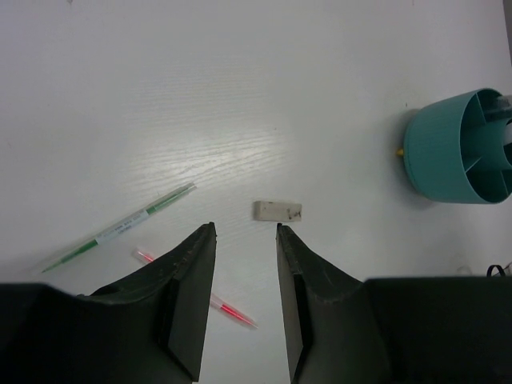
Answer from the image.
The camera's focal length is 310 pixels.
**Question:** The grey eraser located at column 278, row 210 doesn't move. Which way, right or left, does the thin green pen located at column 120, row 228 need to travel in the image to reach it?
**Answer:** right

**Question:** Is the grey eraser located at column 278, row 210 narrow enough to be grasped by fingers that can open only to 1 cm? Yes or no?
**Answer:** no

